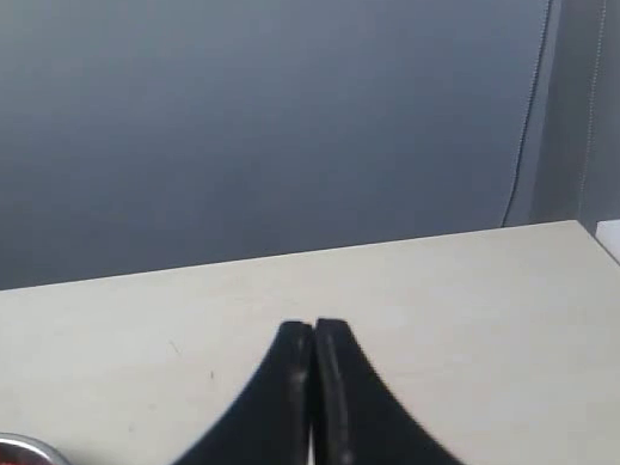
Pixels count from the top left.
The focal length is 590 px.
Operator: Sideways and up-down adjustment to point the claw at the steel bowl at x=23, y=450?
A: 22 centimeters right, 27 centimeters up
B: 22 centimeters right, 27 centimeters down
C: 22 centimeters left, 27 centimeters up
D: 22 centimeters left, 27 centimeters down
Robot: D: 22 centimeters left, 27 centimeters down
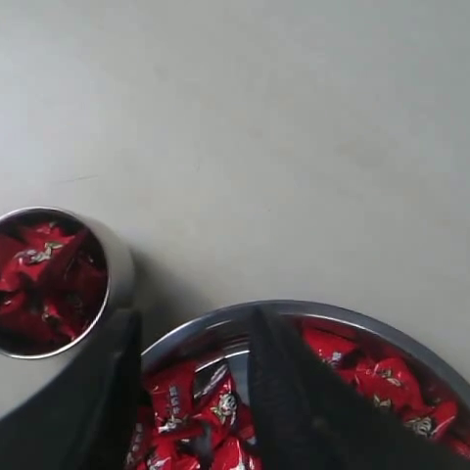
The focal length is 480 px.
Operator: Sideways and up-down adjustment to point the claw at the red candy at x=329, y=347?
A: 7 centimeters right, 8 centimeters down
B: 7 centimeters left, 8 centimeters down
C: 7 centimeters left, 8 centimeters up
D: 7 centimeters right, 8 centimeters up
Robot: A: 7 centimeters right, 8 centimeters down
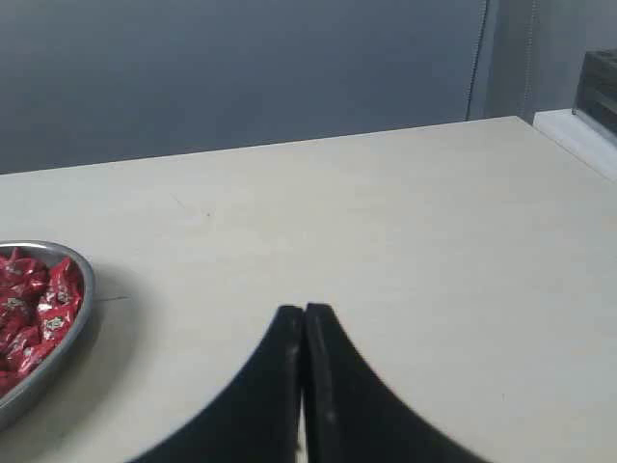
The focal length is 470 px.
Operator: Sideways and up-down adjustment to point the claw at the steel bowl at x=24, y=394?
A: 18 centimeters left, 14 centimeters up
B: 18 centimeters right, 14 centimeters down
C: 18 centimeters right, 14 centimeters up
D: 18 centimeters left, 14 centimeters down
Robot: D: 18 centimeters left, 14 centimeters down
